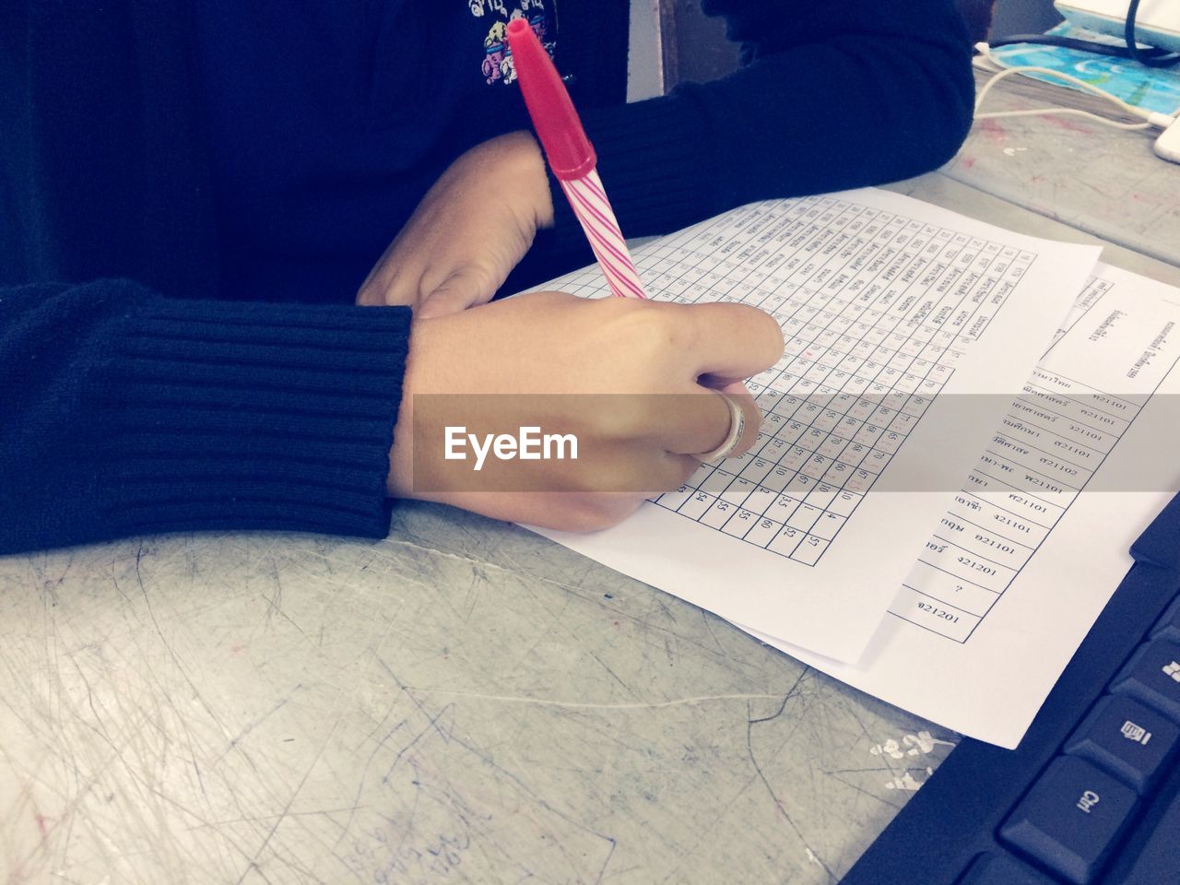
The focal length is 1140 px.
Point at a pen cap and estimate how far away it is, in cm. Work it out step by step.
Position in the image: (548, 105)
Edge pixels: (513, 19), (580, 177)
Apparent size = sqrt((580 - 513)^2 + (177 - 19)^2) = 172 px
Real size: about 5.6 cm
Distance from the camera = focal length * real size / apparent size = 1140 * 5.6 / 172 = 37.1 cm
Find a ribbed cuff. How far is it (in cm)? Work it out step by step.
Position in the image: (252, 417)
Edge pixels: (105, 441), (400, 395)
Apparent size = sqrt((400 - 105)^2 + (441 - 395)^2) = 299 px
Real size: about 9.5 cm
Distance from the camera = focal length * real size / apparent size = 1140 * 9.5 / 299 = 36.2 cm
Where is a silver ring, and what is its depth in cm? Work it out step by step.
Position in the image: (732, 434)
Edge pixels: (717, 460), (738, 403)
Apparent size = sqrt((738 - 717)^2 + (460 - 403)^2) = 61 px
Real size: about 2.0 cm
Distance from the camera = focal length * real size / apparent size = 1140 * 2.0 / 61 = 37.4 cm
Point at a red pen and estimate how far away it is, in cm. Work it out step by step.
Position in the image: (572, 159)
Edge pixels: (514, 19), (631, 298)
Apparent size = sqrt((631 - 514)^2 + (298 - 19)^2) = 303 px
Real size: about 10.0 cm
Distance from the camera = focal length * real size / apparent size = 1140 * 10.0 / 303 = 37.6 cm
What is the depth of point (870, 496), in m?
0.367
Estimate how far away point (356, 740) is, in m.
0.308
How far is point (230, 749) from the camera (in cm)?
30.6
